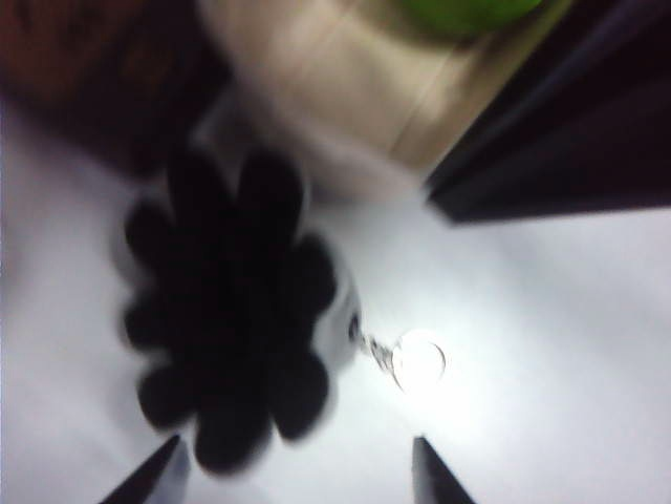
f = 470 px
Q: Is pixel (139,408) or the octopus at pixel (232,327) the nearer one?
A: the octopus at pixel (232,327)
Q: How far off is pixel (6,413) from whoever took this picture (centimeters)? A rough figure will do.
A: approximately 15 cm
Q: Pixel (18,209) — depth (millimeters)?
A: approximately 162 mm
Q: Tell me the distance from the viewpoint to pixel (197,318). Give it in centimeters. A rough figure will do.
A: approximately 14 cm
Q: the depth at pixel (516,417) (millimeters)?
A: approximately 204 mm
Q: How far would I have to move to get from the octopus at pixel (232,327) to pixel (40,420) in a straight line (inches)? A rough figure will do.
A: approximately 3 in
